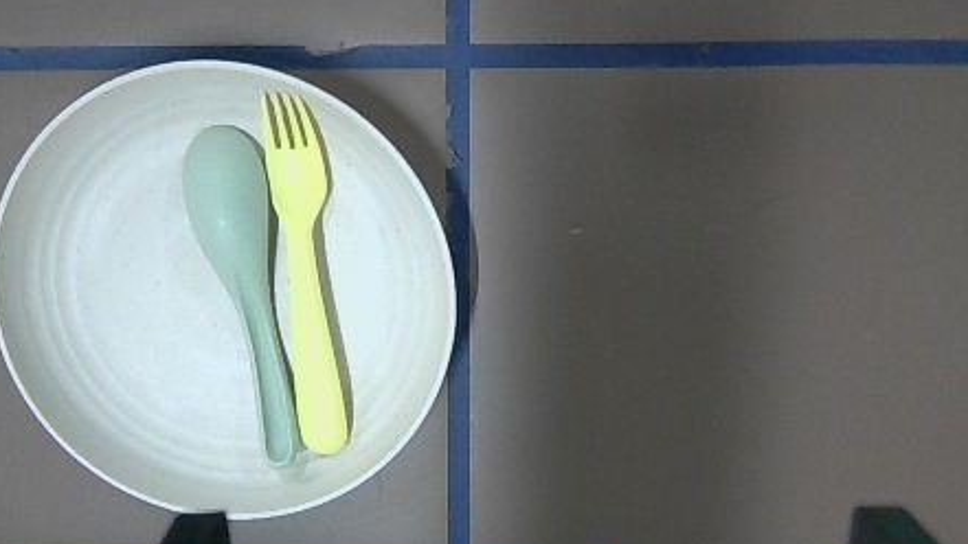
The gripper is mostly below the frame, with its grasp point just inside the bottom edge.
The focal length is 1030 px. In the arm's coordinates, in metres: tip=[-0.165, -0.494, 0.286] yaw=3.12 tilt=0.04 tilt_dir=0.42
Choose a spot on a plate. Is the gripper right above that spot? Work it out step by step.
Plate: at (119, 336)
Going straight down, the gripper lands at: (532, 228)
Offset right in the image ~ -0.184 m
Offset up in the image ~ -0.048 m
Image right, in the arm's axes = (cos(yaw), sin(yaw)) = (cos(3.12), sin(3.12)) = (-1.000, 0.022)
Image up, in the arm's axes = (-sin(yaw), cos(yaw)) = (-0.022, -1.000)
Move = offset right * image right + offset up * image up = -0.184 * (-1.000, 0.022) + (-0.048) * (-0.022, -1.000) = (0.185, 0.044) m
Goal = tip + move = (-0.165, -0.494) + (0.185, 0.044) = (0.020, -0.450) m
Length of the move = sqrt(0.185**2 + 0.044**2) = 0.190 m
Lined up (within 0.02 m)? 0.190 >= 0.02, so no
